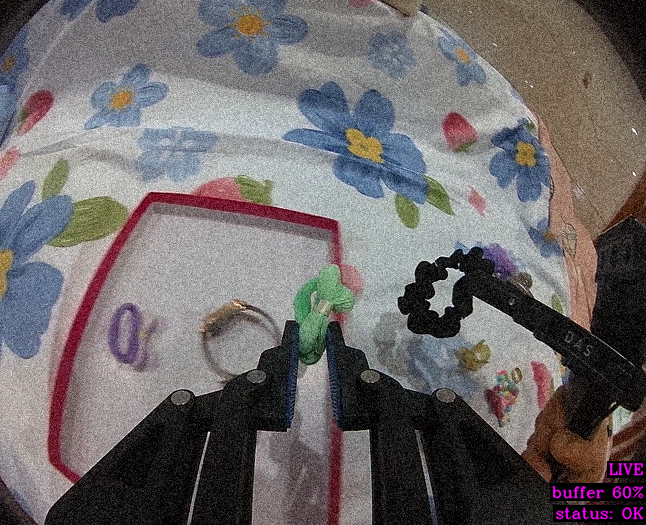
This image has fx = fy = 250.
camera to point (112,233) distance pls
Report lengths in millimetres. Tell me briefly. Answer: Around 204 mm.
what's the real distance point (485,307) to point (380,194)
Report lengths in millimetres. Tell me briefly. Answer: About 224 mm.
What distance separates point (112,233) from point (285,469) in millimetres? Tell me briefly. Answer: Somewhere around 274 mm.
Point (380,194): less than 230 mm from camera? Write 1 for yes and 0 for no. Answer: 0
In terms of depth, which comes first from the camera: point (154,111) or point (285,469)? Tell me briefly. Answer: Point (285,469), by the look of it.
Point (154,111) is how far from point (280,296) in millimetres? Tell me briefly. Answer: roughly 336 mm
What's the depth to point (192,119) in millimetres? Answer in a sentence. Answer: The depth is 290 mm.
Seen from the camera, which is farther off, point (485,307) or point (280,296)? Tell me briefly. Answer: Looks like point (485,307).
